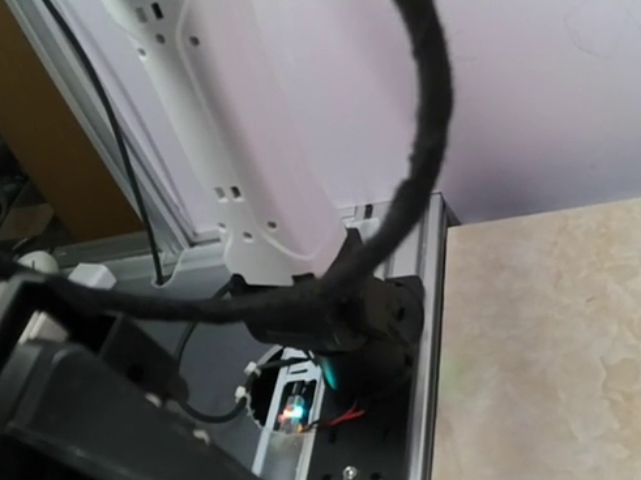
What's the distance to pixel (333, 382) from the camera position? I need it in centimeters. Reply in plain English.

It's 48.1 cm away.

How far does pixel (389, 4) lie from the point of view of this shot? I need it in centimeters. Reply in plain English.

Depth: 53.1 cm.

Please tell me the depth of pixel (637, 232) as seen from the camera. I need it in centimeters. Reply in plain English.

The camera is 51.8 cm from pixel (637, 232).

